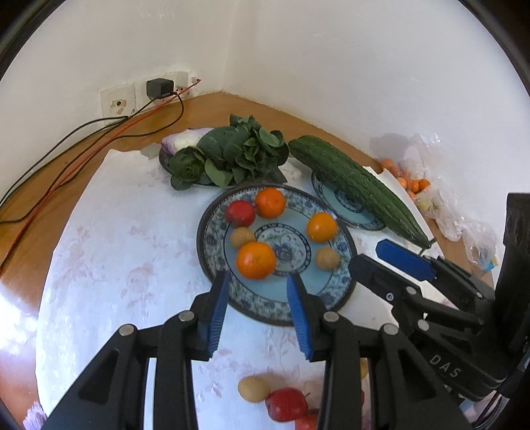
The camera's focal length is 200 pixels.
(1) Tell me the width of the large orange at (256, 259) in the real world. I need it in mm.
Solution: It's about 34 mm across.
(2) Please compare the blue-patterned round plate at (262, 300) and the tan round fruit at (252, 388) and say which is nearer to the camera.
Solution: It's the tan round fruit.
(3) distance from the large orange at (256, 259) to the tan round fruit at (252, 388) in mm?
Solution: Best guess: 107 mm.
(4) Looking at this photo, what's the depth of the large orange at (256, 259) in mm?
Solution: The depth is 170 mm.
